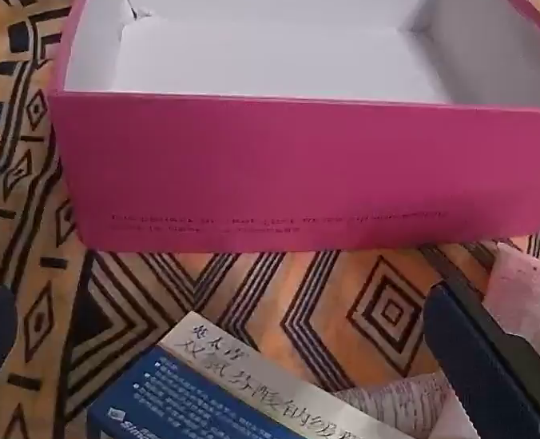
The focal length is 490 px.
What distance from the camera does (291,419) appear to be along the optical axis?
160 millimetres

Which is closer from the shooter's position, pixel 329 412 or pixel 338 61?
pixel 329 412

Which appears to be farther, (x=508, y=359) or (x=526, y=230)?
(x=526, y=230)

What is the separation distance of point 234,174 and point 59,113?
0.257 ft

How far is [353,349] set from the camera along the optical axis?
236 mm

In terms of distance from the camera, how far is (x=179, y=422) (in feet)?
0.483

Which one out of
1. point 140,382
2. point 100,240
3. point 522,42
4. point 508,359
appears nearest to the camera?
point 508,359

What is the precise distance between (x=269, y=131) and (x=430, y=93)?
0.235m

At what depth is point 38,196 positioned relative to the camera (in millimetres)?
265

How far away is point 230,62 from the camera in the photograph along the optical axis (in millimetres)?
365

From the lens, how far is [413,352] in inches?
9.36

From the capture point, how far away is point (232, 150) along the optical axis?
19.9 centimetres

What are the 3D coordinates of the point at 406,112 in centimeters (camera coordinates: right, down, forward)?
(5.7, -4.2, 19.3)

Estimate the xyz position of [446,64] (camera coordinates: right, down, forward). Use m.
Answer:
(0.159, -0.131, 0.400)

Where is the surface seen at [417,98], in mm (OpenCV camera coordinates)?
(118, -92, 369)

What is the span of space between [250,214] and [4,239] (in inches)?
5.32

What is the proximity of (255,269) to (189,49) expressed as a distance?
0.201m

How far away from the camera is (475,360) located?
9.1cm

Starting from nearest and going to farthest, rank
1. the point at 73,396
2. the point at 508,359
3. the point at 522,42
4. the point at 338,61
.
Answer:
the point at 508,359 → the point at 73,396 → the point at 522,42 → the point at 338,61

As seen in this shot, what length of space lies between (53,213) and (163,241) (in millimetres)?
69

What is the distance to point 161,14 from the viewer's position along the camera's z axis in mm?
388

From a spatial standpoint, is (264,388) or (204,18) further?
(204,18)

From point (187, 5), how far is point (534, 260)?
0.331 metres
